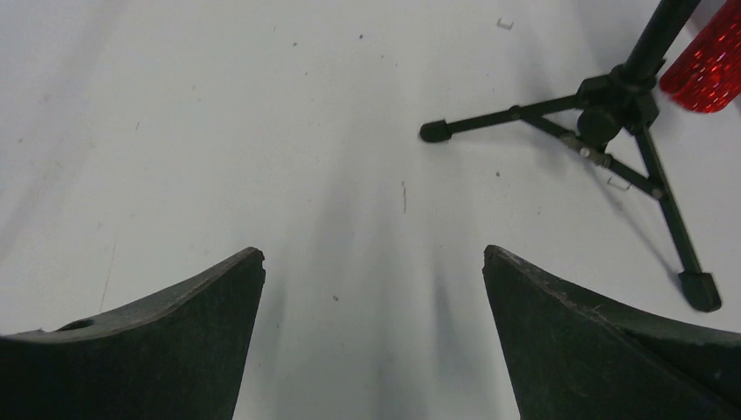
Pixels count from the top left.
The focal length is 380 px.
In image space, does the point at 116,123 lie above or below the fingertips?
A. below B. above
B
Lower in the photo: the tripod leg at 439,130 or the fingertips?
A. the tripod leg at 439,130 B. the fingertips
B
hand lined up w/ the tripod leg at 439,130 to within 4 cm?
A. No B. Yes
A
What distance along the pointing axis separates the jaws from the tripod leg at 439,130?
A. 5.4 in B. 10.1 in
A
